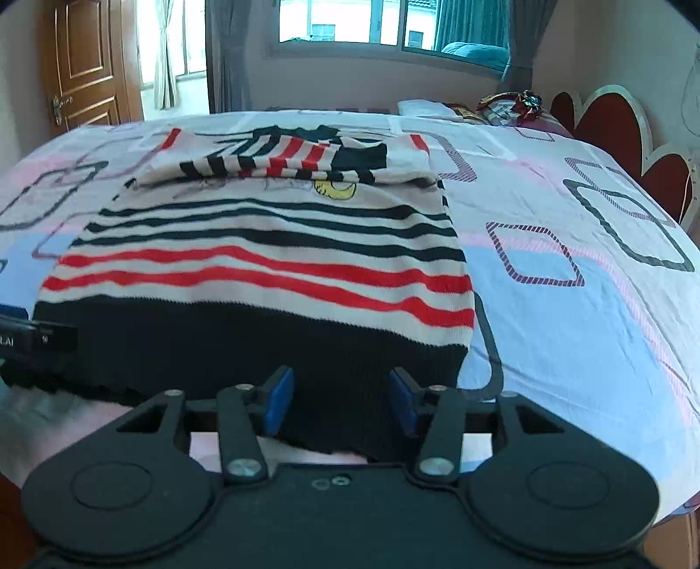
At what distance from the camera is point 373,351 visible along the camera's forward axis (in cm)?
20.2

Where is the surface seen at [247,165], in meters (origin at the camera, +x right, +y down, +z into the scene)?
(-0.123, -0.169, 0.379)

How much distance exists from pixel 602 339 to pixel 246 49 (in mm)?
2269

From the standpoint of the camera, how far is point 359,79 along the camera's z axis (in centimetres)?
174.5

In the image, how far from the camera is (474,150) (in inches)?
21.54

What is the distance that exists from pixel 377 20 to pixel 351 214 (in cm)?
229.9

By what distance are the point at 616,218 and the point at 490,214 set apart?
1.005ft

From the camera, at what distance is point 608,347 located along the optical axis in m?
0.218

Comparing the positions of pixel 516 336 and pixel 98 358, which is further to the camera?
pixel 516 336

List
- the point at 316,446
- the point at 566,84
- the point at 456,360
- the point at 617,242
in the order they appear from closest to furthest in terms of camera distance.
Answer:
1. the point at 316,446
2. the point at 456,360
3. the point at 617,242
4. the point at 566,84

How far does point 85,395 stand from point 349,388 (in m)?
0.180

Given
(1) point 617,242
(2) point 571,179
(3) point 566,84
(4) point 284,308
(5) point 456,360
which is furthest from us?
(3) point 566,84

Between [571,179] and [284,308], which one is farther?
[571,179]

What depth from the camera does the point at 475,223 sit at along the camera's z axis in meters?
0.343

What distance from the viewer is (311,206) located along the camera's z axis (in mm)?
339

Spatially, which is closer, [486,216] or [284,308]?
[284,308]

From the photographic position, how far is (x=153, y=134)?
1.972 feet

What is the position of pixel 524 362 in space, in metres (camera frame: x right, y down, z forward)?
(0.130, 0.046, 0.207)

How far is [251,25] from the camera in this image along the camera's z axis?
146.4 cm

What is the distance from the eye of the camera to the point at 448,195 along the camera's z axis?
388 mm

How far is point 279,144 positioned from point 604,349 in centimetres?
47.6

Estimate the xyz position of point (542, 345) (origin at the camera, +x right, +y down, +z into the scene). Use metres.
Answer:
(0.155, 0.037, 0.219)

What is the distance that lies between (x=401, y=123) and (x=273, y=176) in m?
0.413
